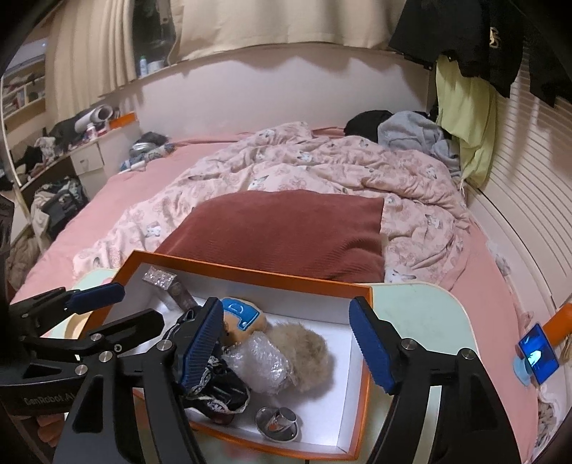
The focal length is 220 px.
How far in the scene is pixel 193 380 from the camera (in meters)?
0.063

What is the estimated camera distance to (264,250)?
28.0 cm

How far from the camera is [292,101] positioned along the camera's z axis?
101.6cm

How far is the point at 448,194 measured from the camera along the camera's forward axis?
1.919 ft

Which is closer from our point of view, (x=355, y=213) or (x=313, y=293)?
(x=313, y=293)

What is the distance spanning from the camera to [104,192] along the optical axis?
85.4 centimetres

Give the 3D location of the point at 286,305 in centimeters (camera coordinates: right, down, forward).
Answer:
(0.0, 5.7, 19.4)

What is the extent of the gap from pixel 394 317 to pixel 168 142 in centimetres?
148.8

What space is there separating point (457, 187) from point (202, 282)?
0.890 metres

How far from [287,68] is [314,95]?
209 millimetres

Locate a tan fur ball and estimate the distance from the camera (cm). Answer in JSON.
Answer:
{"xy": [307, 353], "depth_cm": 15.5}

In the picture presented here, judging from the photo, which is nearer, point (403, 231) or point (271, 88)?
point (403, 231)

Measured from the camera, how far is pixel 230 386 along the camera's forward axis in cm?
12.2

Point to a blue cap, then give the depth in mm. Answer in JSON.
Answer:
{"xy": [243, 316], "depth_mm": 184}

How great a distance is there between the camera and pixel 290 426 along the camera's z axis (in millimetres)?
127

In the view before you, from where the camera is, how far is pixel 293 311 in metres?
0.199

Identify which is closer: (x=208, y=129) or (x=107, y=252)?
(x=107, y=252)

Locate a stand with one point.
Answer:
[522, 371]

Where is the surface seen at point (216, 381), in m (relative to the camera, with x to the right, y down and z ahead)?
(-0.046, 0.092, 0.121)

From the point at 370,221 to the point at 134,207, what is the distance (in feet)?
2.030
